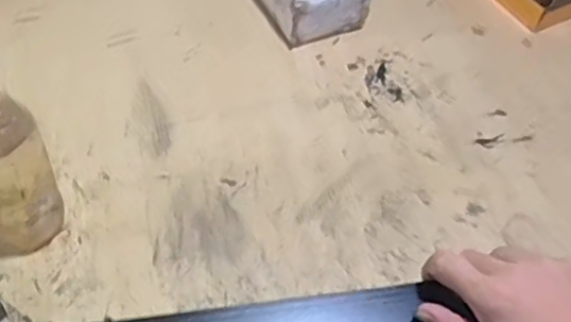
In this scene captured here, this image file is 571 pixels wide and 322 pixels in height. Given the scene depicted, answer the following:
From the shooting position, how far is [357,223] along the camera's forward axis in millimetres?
669

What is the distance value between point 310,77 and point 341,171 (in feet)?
0.474

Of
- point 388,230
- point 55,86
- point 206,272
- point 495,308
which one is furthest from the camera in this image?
point 55,86

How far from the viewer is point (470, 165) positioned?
740mm

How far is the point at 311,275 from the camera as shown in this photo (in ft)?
2.056

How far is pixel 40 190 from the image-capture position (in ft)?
1.830

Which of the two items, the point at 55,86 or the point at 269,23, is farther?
the point at 269,23

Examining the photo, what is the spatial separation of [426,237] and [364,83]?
0.219 meters

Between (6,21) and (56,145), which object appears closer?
(56,145)

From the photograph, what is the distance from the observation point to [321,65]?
2.672 ft

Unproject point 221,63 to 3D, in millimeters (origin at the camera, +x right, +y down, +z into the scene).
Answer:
(-80, -118, 796)

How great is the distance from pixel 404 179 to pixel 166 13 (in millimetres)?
372

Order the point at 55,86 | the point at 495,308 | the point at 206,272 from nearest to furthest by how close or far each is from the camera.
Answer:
the point at 495,308 → the point at 206,272 → the point at 55,86

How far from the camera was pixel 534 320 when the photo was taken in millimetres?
410

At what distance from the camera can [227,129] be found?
733 mm

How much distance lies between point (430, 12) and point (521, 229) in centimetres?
33.0

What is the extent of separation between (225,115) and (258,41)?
0.132 meters

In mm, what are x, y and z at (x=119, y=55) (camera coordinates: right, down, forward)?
(-205, -129, 788)

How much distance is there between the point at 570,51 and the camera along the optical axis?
0.865m

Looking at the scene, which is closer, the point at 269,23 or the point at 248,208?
the point at 248,208

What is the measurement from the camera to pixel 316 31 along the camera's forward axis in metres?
0.836

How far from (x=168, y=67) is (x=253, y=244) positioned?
267 mm

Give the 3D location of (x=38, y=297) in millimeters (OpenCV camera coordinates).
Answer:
(-230, 127, 573)
